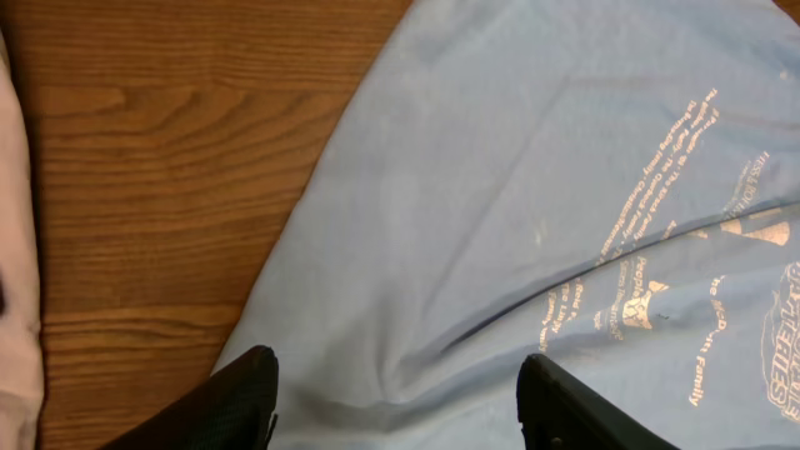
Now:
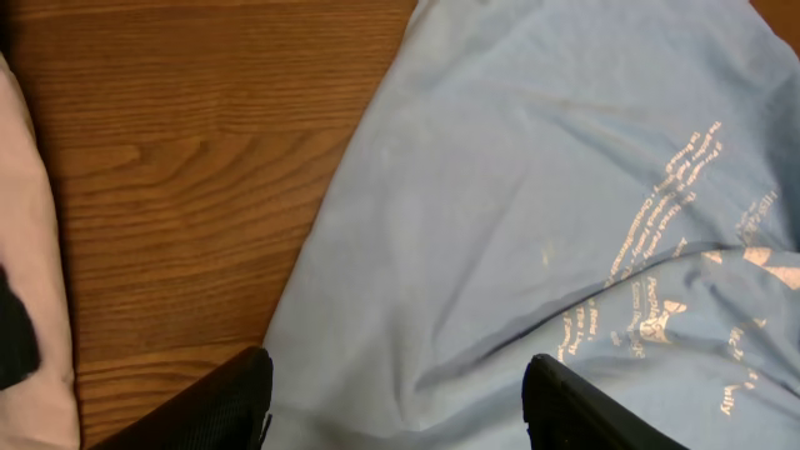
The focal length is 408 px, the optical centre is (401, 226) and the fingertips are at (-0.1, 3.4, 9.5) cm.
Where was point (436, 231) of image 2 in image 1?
[430, 207]
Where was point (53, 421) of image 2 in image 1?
[16, 371]
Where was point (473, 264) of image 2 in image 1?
[466, 240]
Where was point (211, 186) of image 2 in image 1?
[201, 140]
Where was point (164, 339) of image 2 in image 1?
[141, 295]
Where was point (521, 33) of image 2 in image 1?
[527, 3]
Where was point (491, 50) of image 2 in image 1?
[497, 19]
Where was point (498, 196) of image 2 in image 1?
[495, 172]
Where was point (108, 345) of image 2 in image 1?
[79, 297]
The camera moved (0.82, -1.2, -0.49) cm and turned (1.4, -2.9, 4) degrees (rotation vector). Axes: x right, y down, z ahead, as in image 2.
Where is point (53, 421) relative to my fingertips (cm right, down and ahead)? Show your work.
Same point in image 1: (16, 371)
Lens distortion: small, but there's too little parallax to triangulate reliably
Depth ≈ 20.6 cm
Right of the camera ≈ -17.9 cm
Down from the camera ≈ 10.0 cm
From the fingertips = (right, down, depth) − fingertips = (-17.9, 10.0, 20.6) − (-0.1, 3.4, 9.5) = (-17.8, 6.6, 11.1) cm
Between the fingers? no
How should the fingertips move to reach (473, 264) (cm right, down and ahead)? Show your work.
Same point in image 1: (466, 240)
Lens distortion: small
Without the rotation = (466, 240) rotated by (-1.4, 2.9, -4) degrees = (489, 245)
Parallax in y = 245 − 264 = -19 px
Pixels from centre = 245 − 226 = 19 px
Depth = (focal length × move down − pixels from centre × move ahead) ÷ parallax = (408 × (-1.2) − 19 × (-0.49)) ÷ (-19) = (-489.6 − (-9.31)) ÷ (-19) = -480.29 ÷ (-19) = 25.3 cm
Right of the camera = (x − centre x) × depth ÷ focal length = (473 − 401) × 25.3 ÷ 408 = 4.5 cm
Down from the camera = (y − centre y) × depth ÷ focal length = (264 − 226) × 25.3 ÷ 408 = 2.4 cm
From the fingertips = (right, down, depth) − fingertips = (4.5, 2.4, 25.3) − (-0.1, 3.4, 9.5) = (4.6, -1.0, 15.8) cm
Between the fingers? no
